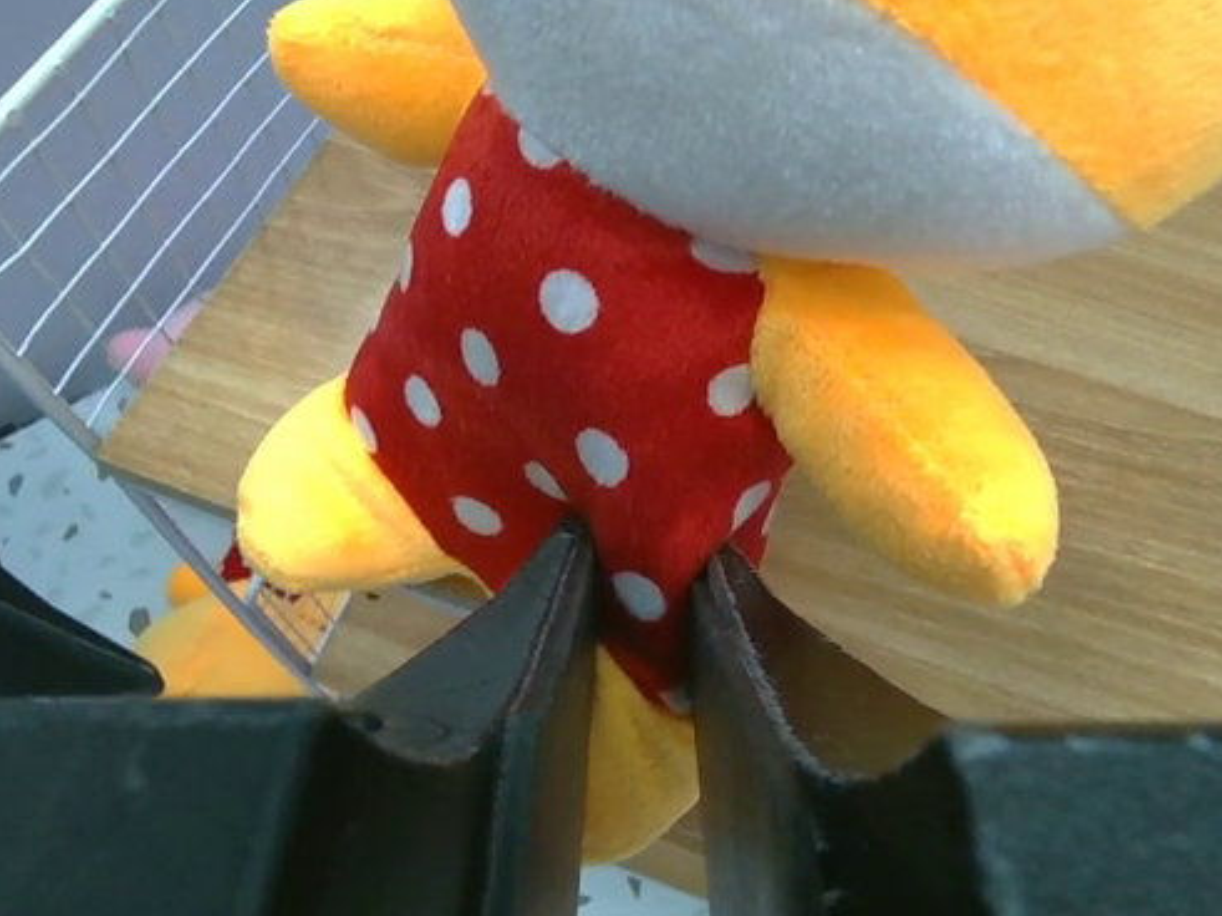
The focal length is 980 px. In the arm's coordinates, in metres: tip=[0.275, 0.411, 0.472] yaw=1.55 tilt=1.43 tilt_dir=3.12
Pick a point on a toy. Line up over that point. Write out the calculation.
Toy: at (755, 60)
Where the gripper would land: (640, 531)
Gap right in the image ≈ 0.008 m
Gap up in the image ≈ 0.008 m
Image right, in the arm's axes = (cos(yaw), sin(yaw)) = (cos(1.55), sin(1.55)) = (0.021, 1.000)
Image up, in the arm's axes = (-sin(yaw), cos(yaw)) = (-1.000, 0.021)
Move = gap right · image right + gap up · image up = 0.008 · (0.021, 1.000) + 0.008 · (-1.000, 0.021) = (-0.008, 0.008) m
Target = tip + move = (0.275, 0.411) + (-0.008, 0.008) = (0.267, 0.419) m
Length of the move = √((-0.008)² + 0.008²) = 0.011 m
Lined up before moving (within 0.02 m)? 0.011 < 0.02, so yes
